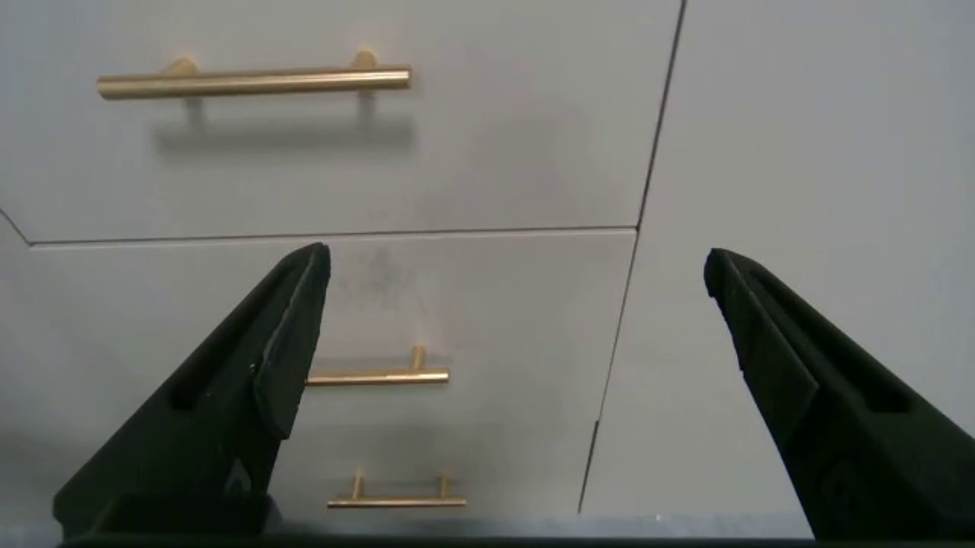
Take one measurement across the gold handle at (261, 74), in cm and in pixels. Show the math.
Real size ~ 15.0 cm
Edges: (97, 81), (409, 69)
Size in the image = sqrt((409 - 97)**2 + (81 - 69)**2) = 312 px
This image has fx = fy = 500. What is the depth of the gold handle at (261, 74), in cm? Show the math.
Distance = focal length * real size / size in the image = 500 * 15.0 / 312 = 24.0 cm
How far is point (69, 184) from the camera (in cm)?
31.0
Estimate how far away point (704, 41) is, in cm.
27.3
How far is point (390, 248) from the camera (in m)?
0.359
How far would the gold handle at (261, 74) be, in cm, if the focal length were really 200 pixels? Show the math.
Distance = focal length * real size / size in the image = 200 * 15.0 / 312 = 9.6 cm
